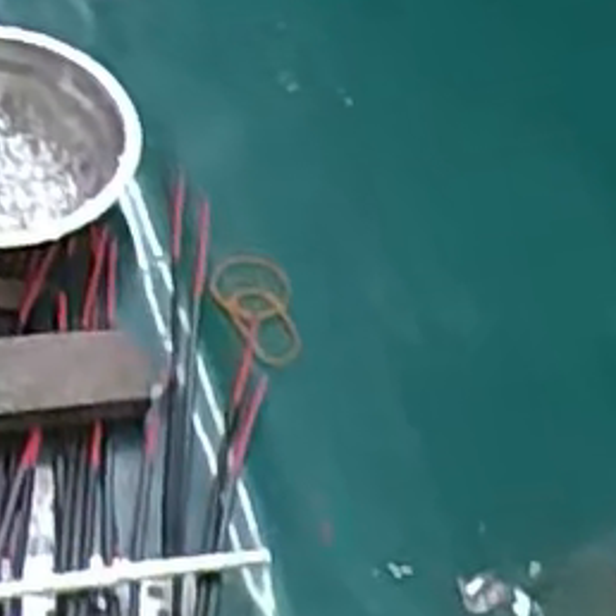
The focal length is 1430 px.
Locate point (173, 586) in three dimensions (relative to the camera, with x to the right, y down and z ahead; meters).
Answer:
(-0.047, 0.097, 0.497)

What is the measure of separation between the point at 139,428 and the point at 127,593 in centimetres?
7.7

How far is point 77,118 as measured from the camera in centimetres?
61.8

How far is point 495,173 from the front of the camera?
717mm

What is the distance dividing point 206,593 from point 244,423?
8.5 cm

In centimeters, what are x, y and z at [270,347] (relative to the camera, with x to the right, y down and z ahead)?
(-1.6, 1.6, 59.2)

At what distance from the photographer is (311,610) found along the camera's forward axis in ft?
1.691

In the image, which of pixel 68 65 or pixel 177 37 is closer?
pixel 68 65

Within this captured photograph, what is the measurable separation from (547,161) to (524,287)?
87 millimetres

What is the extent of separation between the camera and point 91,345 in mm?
539

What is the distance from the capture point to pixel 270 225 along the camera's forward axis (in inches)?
26.56

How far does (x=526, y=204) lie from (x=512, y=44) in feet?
0.356

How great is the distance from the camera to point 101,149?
0.620 metres

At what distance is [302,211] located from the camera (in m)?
0.682

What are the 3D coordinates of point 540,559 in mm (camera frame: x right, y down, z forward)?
(87, 95, 551)

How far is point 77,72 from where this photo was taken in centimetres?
61.1

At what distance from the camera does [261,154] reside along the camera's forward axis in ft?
2.236

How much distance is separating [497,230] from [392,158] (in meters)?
0.060

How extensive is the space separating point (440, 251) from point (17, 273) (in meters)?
0.211
